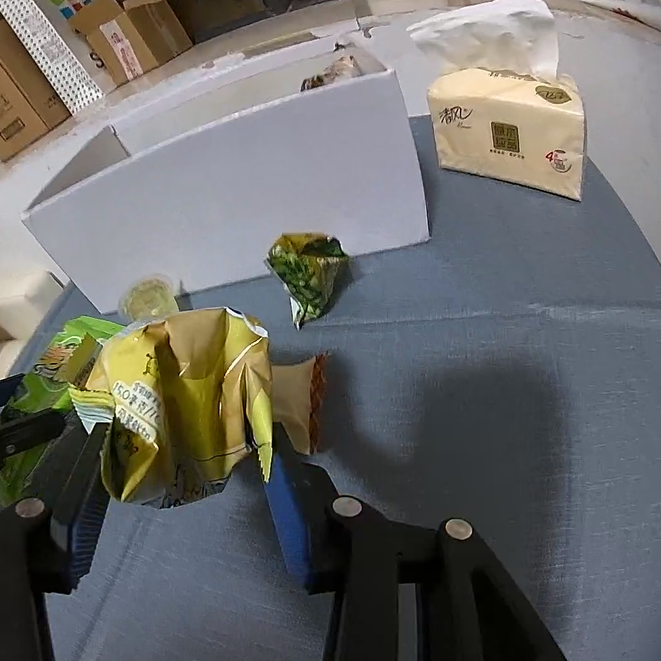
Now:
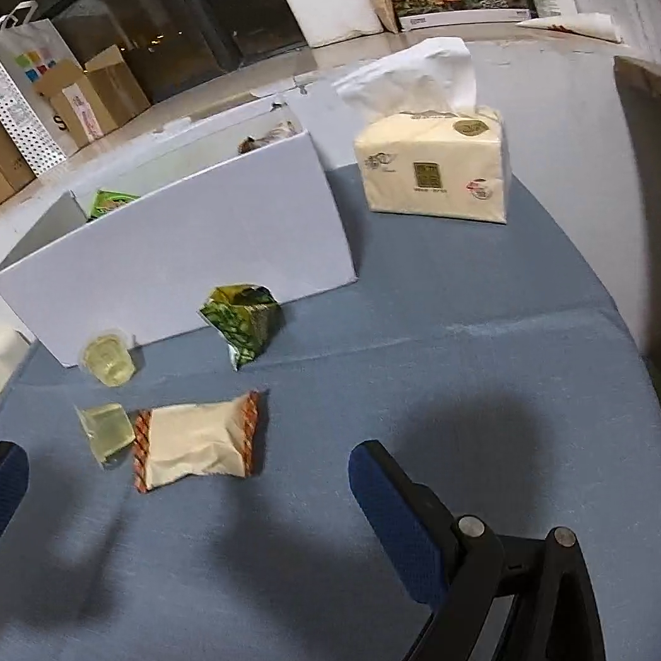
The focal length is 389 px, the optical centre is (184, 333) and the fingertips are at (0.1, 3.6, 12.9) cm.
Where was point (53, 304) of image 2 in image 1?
[93, 244]
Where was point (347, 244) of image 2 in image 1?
[424, 199]
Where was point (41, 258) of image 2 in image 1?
[80, 193]
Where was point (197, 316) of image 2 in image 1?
[260, 265]
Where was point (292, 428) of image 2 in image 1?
[363, 402]
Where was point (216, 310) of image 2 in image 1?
[285, 259]
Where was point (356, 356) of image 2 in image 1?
[432, 325]
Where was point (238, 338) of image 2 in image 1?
[304, 293]
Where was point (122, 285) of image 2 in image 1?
[171, 226]
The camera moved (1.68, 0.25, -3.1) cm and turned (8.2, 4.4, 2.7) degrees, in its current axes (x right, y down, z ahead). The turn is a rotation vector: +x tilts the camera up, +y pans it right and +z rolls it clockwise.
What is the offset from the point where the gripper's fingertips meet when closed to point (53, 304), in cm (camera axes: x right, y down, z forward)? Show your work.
In image 1: (93, 244)
Lens distortion: small
Without the rotation = (93, 244) rotated by (-8.2, -4.4, -2.7) degrees = (60, 305)
Parallax in x = 60 - 53 = 7 px, too small to triangulate
Depth by eye ~ 31.9 cm
Right of the camera ~ -11.2 cm
Down from the camera ~ -2.5 cm
Offset = (right, down, depth) - fingertips = (-11.2, -2.5, 31.9) - (0.1, 3.6, 12.9) = (-11.3, -6.1, 19.0) cm
Would the fingertips close on that exact spot? no
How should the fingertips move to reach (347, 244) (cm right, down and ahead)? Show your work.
In image 1: (424, 199)
Lens distortion: too large to triangulate
Depth by eye ~ 25.2 cm
Right of the camera ~ 11.4 cm
Down from the camera ~ -6.3 cm
Offset = (right, down, depth) - fingertips = (11.4, -6.3, 25.2) - (0.1, 3.6, 12.9) = (11.3, -9.9, 12.3) cm
Would the fingertips close on that exact spot? no
